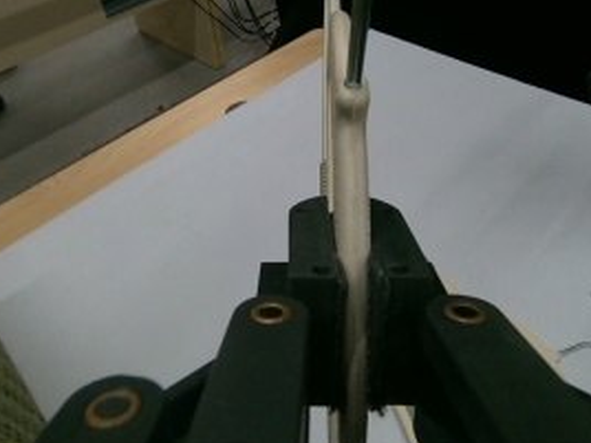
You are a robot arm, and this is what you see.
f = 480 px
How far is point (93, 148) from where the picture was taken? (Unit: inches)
60.6 in
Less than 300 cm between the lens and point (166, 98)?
yes
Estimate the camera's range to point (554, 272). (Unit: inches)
15.9 in
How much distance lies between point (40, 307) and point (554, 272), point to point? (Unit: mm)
442 mm
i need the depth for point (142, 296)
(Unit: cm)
41.6 cm
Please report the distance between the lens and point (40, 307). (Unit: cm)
41.4 cm
